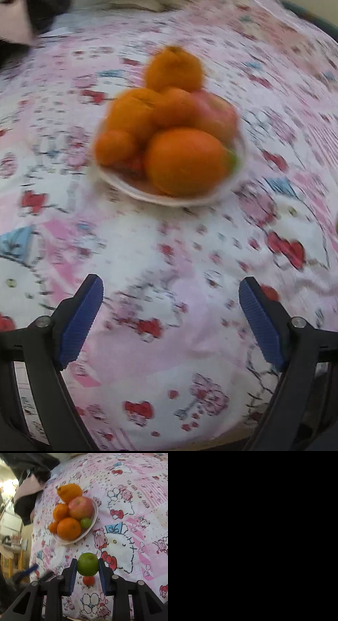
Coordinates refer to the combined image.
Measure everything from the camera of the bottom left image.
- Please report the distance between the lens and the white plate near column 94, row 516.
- Roughly 25.7cm
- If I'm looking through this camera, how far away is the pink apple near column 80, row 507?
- Roughly 24.3cm
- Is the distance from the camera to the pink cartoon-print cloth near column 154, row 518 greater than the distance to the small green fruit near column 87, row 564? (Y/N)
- Y
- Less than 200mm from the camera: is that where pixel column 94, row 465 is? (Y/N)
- N
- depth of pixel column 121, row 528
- Roughly 21.6cm
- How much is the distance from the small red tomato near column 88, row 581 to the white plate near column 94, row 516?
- Roughly 18.5cm
